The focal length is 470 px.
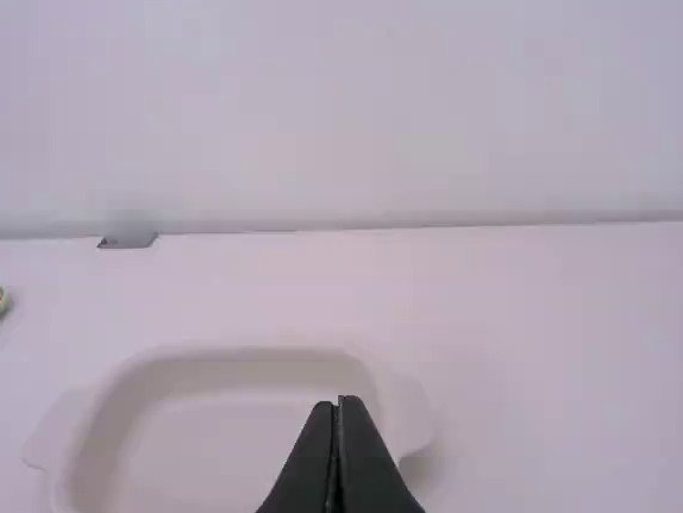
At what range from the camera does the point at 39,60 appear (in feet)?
1.605

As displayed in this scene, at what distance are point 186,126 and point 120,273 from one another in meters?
0.180

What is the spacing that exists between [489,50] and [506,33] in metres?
0.023

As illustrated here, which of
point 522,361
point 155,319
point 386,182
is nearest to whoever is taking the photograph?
point 522,361

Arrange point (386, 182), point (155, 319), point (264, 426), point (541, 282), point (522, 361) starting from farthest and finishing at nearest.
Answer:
1. point (386, 182)
2. point (541, 282)
3. point (155, 319)
4. point (522, 361)
5. point (264, 426)

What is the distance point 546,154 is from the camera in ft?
1.833

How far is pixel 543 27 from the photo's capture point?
1.611 ft

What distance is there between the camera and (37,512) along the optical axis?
27.6 cm

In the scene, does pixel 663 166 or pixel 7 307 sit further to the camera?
pixel 663 166

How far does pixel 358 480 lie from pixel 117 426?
11.75 inches

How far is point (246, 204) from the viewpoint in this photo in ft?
1.896

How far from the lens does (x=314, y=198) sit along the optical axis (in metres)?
0.577

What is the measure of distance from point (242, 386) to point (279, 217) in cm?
28.0

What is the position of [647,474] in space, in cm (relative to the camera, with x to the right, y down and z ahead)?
(19.3, 13.7, 29.4)

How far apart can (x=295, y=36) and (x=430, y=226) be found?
275 mm

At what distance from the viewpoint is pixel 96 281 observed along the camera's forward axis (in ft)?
1.602

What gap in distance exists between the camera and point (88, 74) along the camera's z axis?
49.8 cm

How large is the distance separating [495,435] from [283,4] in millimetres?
443

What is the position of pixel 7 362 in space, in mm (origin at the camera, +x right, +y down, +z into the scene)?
(-279, 89, 384)

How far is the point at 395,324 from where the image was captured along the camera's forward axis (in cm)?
42.3

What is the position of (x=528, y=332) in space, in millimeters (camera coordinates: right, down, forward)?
(164, 67, 411)

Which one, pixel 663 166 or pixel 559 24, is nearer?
pixel 559 24

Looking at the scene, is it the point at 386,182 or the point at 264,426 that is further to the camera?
the point at 386,182
